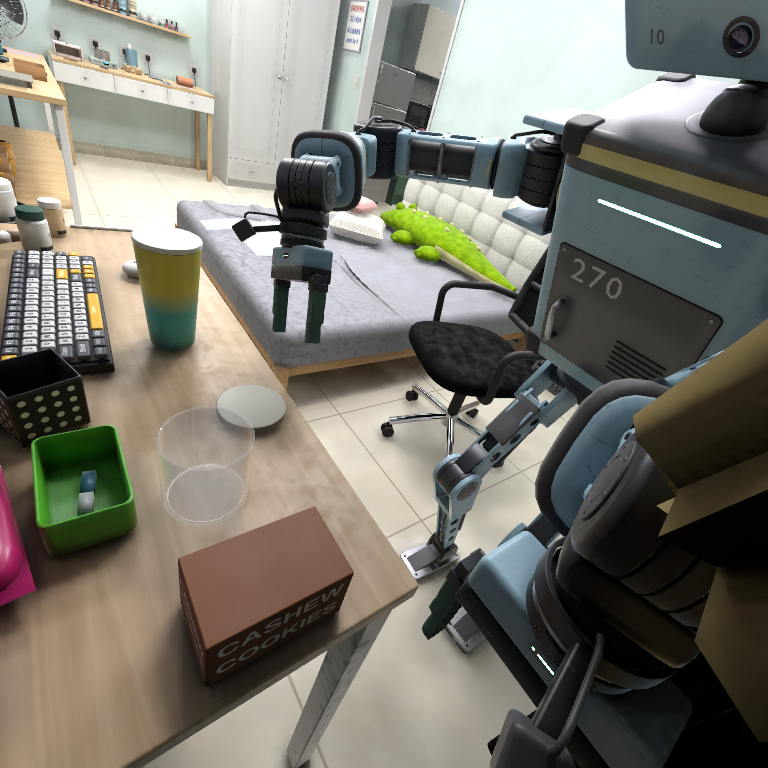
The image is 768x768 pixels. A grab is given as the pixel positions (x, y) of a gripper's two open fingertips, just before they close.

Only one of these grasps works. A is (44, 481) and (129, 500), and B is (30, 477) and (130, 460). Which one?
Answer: B

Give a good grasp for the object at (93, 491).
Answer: [[34, 520], [134, 482]]

